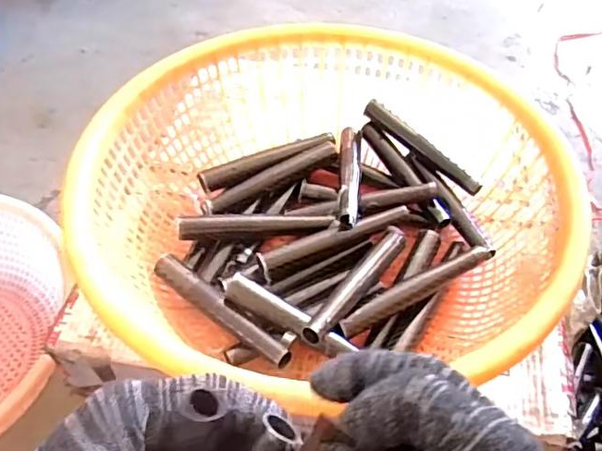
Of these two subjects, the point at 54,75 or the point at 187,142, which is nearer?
the point at 187,142

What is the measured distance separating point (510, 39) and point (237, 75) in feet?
3.06

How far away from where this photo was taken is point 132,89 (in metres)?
0.51

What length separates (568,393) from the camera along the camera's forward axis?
0.46 m

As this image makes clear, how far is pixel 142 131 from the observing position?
1.725 feet

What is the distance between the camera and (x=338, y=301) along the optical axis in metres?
0.45

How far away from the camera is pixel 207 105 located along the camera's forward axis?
586 mm

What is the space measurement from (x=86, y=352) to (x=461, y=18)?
1153mm

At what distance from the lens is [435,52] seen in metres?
0.55

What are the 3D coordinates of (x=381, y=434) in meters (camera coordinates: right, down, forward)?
(0.031, 0.080, 0.213)

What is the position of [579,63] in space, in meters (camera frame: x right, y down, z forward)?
(0.628, -0.366, 1.236)

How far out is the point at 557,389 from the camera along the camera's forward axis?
18.08 inches

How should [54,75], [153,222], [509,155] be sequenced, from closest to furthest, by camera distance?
[153,222] < [509,155] < [54,75]

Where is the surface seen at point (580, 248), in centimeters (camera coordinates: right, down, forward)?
(20.2, 1.6, 39.7)

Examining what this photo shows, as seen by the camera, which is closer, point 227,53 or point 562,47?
point 227,53

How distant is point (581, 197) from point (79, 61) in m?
1.12

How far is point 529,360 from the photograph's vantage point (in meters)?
0.47

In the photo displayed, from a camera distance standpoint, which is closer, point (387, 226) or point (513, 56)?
point (387, 226)

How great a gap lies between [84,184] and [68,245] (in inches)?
2.35

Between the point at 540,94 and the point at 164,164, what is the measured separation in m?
0.91

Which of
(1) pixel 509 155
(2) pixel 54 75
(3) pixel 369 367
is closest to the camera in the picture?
(3) pixel 369 367

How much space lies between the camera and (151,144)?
21.28 inches

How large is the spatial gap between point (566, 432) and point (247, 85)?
1.447ft
